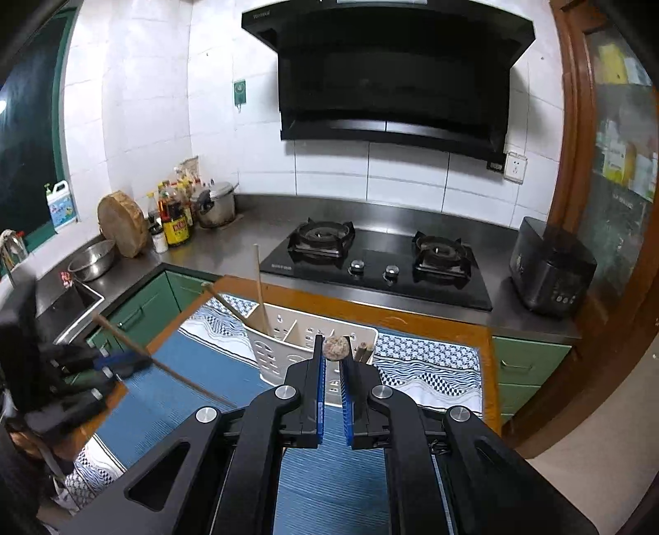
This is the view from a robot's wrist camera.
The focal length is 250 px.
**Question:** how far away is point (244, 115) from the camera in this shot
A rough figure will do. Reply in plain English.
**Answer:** It's roughly 0.97 m from the lens.

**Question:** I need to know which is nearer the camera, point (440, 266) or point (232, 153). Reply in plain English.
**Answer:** Closer: point (440, 266)

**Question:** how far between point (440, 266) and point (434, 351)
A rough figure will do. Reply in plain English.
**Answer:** That's roughly 0.39 m.

